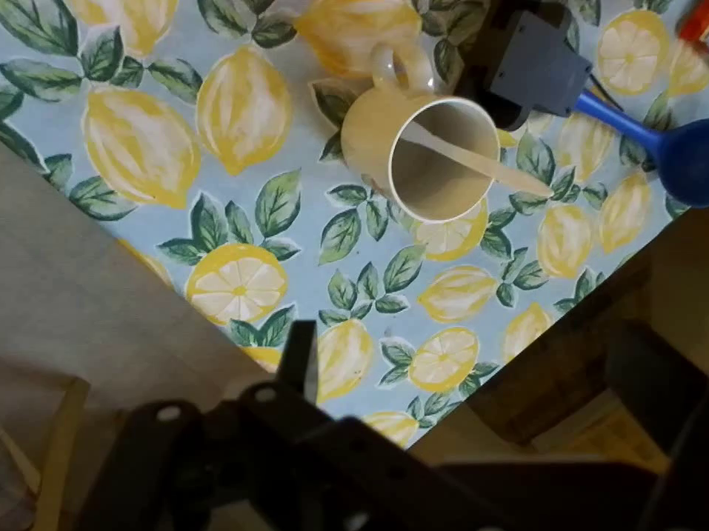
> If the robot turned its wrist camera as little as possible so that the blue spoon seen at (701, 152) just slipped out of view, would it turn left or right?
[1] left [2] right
1
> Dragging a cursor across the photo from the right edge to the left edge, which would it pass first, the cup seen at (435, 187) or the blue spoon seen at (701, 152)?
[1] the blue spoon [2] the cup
1
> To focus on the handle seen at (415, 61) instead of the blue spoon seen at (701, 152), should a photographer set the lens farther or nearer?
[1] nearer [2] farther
1
